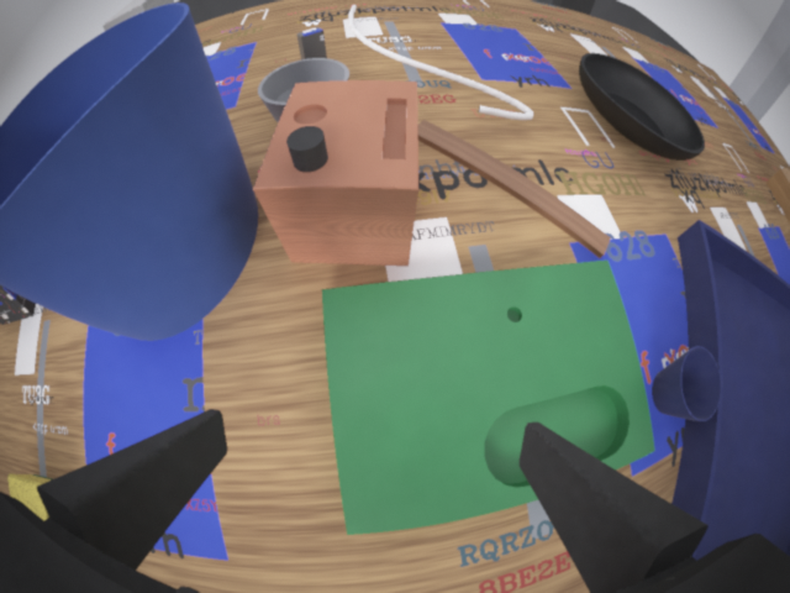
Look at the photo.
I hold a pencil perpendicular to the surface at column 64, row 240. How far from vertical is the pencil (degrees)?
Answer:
89
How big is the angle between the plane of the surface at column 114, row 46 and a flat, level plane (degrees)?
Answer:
90
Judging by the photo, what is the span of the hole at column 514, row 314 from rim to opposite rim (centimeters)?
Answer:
1
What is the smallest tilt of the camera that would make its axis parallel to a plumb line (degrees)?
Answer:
22
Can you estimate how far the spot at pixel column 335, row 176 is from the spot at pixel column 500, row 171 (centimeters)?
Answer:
14
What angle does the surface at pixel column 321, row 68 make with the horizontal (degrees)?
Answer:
77
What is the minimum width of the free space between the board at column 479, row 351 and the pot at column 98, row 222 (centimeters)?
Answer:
6
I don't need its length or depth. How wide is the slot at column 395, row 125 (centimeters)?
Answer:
1
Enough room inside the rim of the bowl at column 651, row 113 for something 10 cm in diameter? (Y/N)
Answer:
Y
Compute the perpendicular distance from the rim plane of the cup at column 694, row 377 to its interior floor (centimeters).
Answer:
3
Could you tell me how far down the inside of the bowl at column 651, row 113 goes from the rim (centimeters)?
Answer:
4
